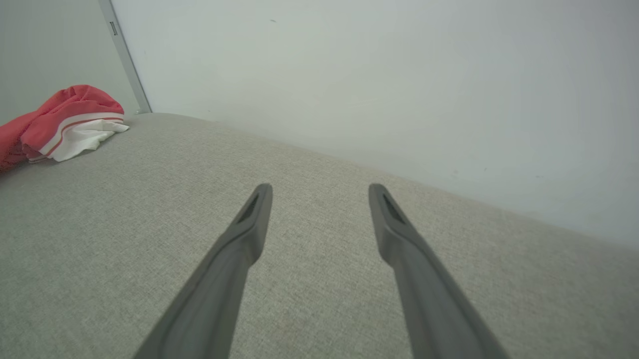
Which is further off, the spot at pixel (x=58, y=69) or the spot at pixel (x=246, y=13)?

the spot at pixel (x=58, y=69)

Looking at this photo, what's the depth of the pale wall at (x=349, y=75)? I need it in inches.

16.8 in

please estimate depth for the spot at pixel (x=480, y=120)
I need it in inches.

14.0 in

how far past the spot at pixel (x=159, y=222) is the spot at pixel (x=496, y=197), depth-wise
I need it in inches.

6.8 in

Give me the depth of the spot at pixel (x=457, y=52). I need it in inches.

13.0 in

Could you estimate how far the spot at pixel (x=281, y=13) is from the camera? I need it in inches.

17.2 in

